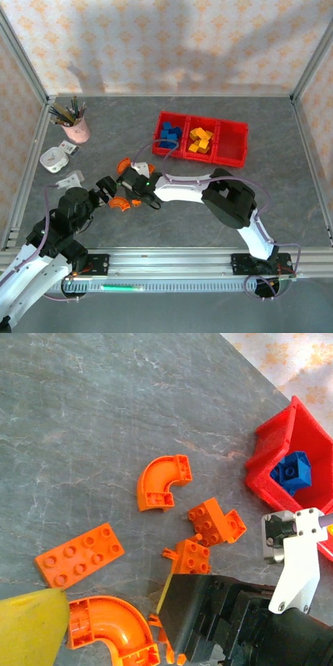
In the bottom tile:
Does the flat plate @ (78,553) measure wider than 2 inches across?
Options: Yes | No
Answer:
No
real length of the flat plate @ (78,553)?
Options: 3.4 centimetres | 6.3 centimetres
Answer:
6.3 centimetres
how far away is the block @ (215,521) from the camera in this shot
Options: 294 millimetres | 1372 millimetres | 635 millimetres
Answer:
294 millimetres
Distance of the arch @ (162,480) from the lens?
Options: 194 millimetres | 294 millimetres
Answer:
294 millimetres
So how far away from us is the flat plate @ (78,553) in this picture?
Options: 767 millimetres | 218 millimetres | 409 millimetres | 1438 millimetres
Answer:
218 millimetres
